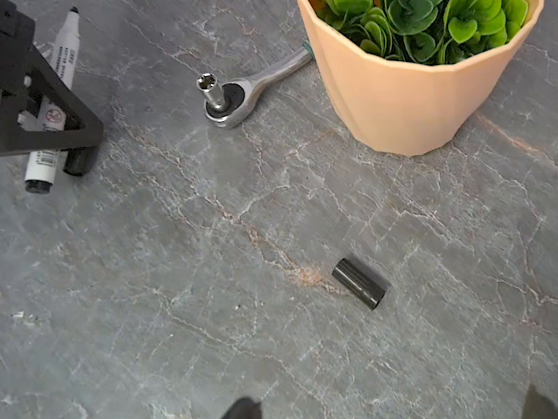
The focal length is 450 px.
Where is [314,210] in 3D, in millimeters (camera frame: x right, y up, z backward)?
(27, 0, -313)

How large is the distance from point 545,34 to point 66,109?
359 millimetres

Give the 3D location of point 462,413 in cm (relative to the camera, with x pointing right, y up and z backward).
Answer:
(10.9, -11.3, -25.6)

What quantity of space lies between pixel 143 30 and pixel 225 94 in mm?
103

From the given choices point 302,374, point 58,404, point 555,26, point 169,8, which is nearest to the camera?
point 302,374

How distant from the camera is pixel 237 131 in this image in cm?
34.3

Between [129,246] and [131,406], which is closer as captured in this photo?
[131,406]

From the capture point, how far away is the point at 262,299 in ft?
0.98

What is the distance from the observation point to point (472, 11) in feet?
0.70

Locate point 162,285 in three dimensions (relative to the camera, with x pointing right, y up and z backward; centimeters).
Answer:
(-6.8, -4.3, -31.5)

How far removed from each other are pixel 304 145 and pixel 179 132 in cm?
9.2

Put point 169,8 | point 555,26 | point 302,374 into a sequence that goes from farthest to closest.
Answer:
point 169,8 > point 555,26 > point 302,374

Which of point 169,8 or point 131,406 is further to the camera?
point 169,8

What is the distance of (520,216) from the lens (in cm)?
28.3

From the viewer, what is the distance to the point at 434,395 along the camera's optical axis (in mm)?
262

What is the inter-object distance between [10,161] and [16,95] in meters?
0.12

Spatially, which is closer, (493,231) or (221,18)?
(493,231)

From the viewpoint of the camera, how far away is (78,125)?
0.33 metres

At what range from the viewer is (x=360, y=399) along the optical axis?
270 millimetres

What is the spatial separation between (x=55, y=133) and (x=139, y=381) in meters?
0.15

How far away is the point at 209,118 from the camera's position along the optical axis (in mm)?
334

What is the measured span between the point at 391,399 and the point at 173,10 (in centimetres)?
32.5

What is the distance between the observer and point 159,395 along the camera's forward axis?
29.3cm
